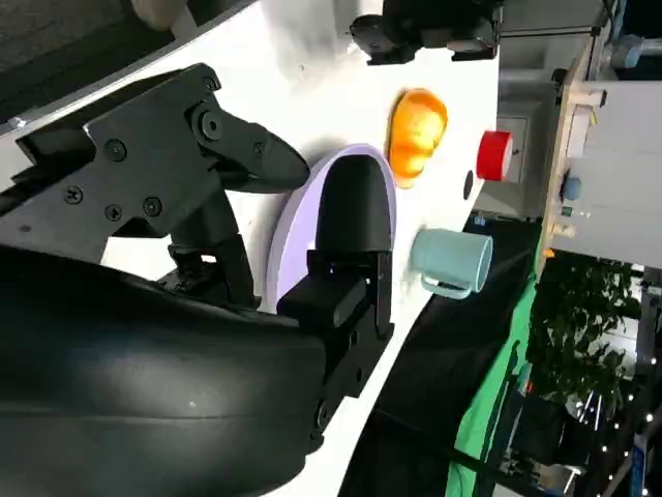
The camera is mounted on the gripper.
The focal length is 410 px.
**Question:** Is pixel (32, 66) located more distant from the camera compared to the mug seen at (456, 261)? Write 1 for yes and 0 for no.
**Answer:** 1

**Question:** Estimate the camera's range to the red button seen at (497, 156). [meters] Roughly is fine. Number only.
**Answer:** 0.76

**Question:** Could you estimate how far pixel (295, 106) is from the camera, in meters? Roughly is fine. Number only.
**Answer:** 0.30

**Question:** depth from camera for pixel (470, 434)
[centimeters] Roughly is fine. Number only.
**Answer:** 88

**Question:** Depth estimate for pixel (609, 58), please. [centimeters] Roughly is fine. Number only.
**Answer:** 198

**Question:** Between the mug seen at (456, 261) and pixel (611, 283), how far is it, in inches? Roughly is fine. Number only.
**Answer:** 154

